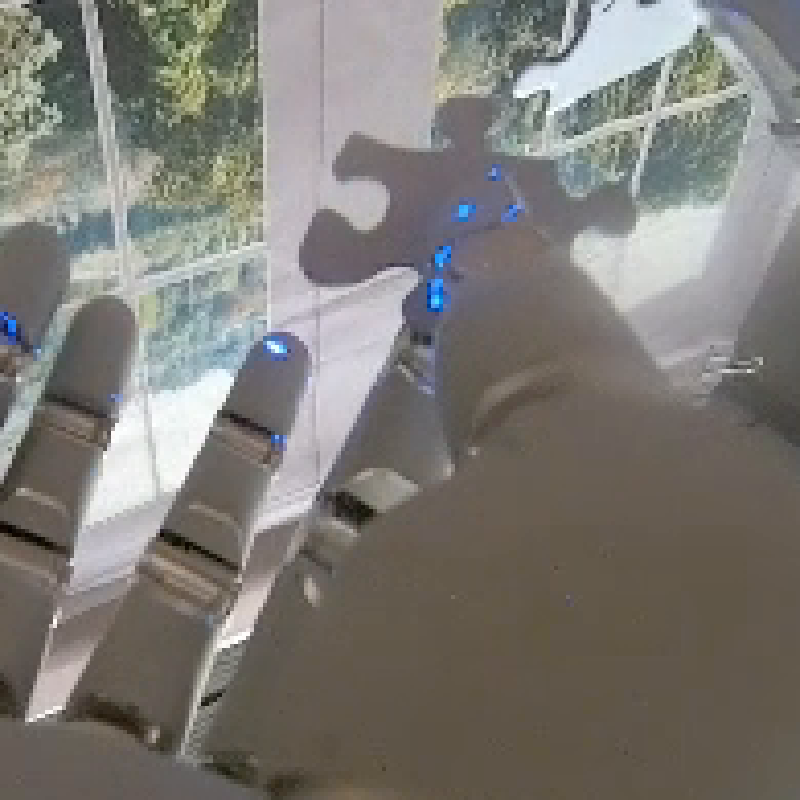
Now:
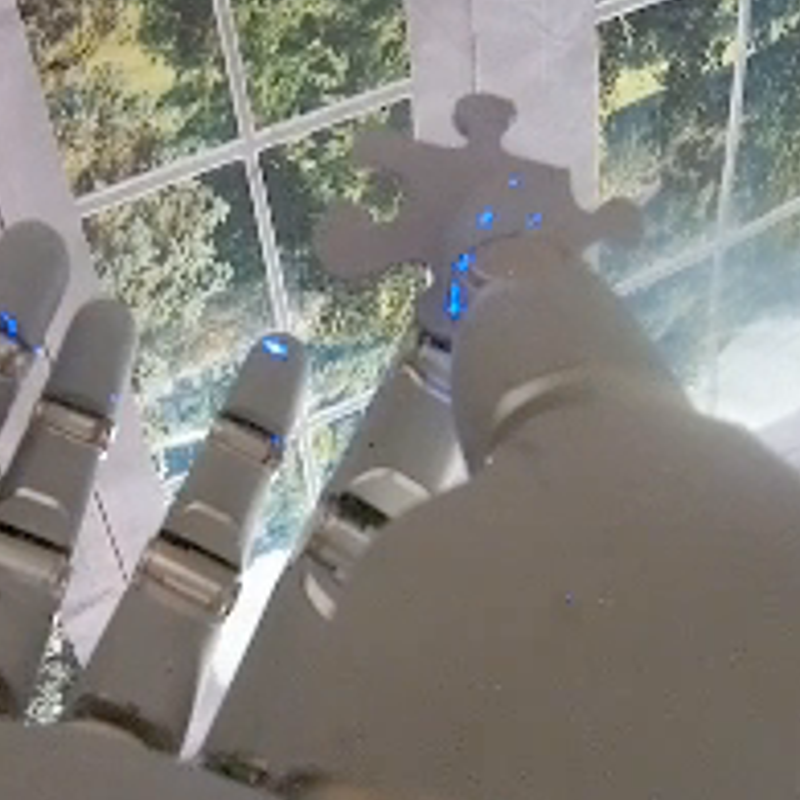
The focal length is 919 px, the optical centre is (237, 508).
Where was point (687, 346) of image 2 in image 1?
hidden
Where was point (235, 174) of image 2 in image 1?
[68, 8]
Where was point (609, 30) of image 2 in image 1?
out of view
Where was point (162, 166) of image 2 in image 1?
out of view
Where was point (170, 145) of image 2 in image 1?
out of view
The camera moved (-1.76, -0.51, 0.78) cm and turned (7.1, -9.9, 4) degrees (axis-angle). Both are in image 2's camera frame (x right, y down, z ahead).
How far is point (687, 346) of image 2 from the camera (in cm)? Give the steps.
Match in image 1: hidden, so can't triangulate
Estimated depth ~ 80.4 cm
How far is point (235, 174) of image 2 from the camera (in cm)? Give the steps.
Match in image 1: (68, 8)
Lens distortion: small, but non-square pixels can throw off triangulation
Estimated depth ~ 58.0 cm
